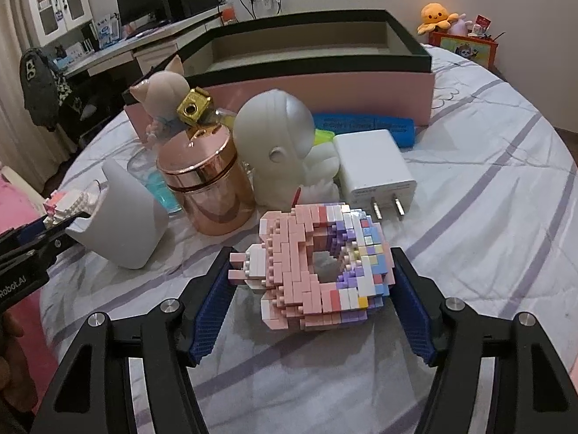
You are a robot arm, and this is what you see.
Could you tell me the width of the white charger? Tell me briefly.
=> Maybe 39 mm.
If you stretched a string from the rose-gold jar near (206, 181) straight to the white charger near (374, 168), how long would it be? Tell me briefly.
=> Just about 89 mm.
